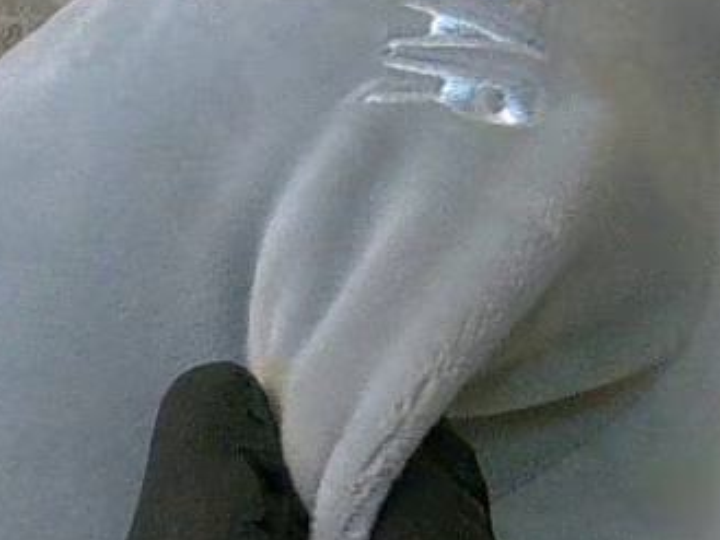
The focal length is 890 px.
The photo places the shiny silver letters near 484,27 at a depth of 5.6 inches.
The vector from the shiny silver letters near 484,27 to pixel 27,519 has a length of 3.8 inches.
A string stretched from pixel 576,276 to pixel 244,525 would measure 2.0 inches.
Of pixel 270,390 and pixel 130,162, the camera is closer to pixel 270,390.
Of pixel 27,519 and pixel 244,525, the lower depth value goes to pixel 244,525.
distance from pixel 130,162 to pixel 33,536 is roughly 2.2 inches
